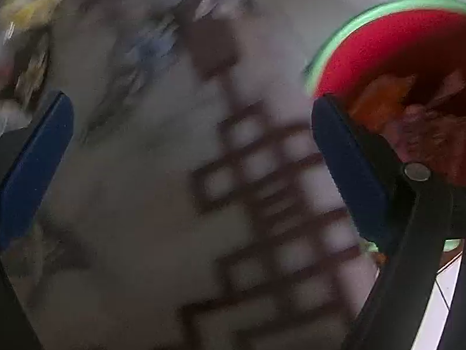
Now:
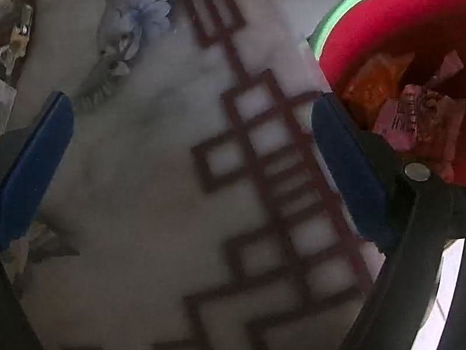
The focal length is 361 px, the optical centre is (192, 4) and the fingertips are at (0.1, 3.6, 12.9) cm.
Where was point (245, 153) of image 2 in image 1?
[238, 178]
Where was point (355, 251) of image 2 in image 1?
[334, 270]
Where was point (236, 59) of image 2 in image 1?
[233, 92]
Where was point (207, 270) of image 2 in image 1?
[200, 284]
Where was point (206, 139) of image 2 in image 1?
[204, 164]
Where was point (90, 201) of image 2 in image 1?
[99, 219]
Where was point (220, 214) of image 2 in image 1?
[213, 233]
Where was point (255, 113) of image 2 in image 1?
[248, 142]
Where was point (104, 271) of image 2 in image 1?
[109, 283]
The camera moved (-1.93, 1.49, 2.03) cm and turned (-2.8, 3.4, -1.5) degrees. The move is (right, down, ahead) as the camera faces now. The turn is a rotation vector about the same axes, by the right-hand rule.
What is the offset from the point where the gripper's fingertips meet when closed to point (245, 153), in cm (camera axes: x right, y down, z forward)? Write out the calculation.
Match in image 1: (238, 178)
Lens distortion: noticeable, but triangulation still works here
Without the rotation = (238, 178) rotated by (2.8, -3.4, 1.5) degrees = (211, 157)
Parallax in x = 211 - 245 = -34 px
Pixels from centre = 211 - 192 = 19 px
Depth = (focal length · move right - pixels from centre · move ahead) / parallax = (361 · (-1.93) - 19 · 2.03) / (-34) = (-696.73 - 38.57) / (-34) = -735.3 / (-34) = 21.6 cm
Right of the camera ≈ 3.4 cm
Down from the camera ≈ 9.5 cm
From the fingertips = (right, down, depth) - fingertips = (3.4, 9.5, 21.6) - (0.1, 3.6, 12.9) = (3.3, 5.9, 8.7) cm
Between the fingers? no
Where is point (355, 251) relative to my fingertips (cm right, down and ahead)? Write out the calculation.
Match in image 1: (334, 270)
Lens distortion: too large to triangulate
Depth ≈ 14.9 cm
Right of the camera ≈ 9.0 cm
Down from the camera ≈ 13.7 cm
From the fingertips = (right, down, depth) - fingertips = (9.0, 13.7, 14.9) - (0.1, 3.6, 12.9) = (8.9, 10.1, 2.0) cm
Between the fingers? no
